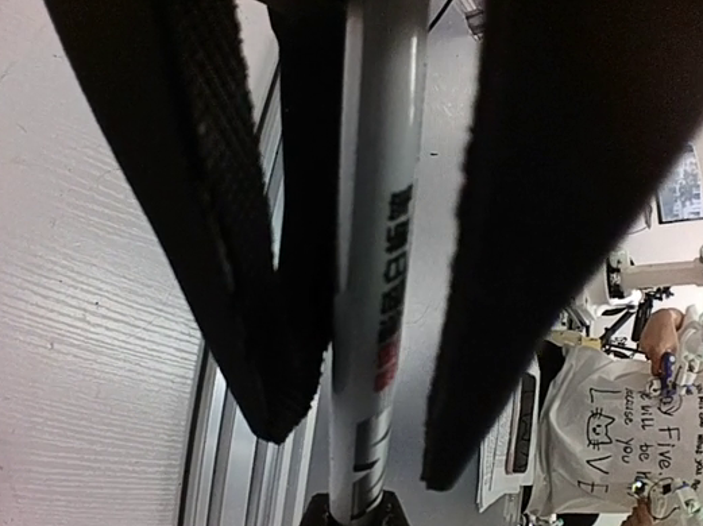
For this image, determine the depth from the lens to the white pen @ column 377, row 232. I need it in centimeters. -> 6 centimeters
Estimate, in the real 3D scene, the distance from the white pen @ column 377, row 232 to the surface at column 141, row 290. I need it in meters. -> 0.22 meters
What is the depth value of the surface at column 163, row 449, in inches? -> 9 inches
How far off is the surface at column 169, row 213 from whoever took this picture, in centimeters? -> 5 centimeters
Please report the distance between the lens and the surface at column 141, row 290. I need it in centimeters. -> 24 centimeters
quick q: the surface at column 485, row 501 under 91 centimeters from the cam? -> yep
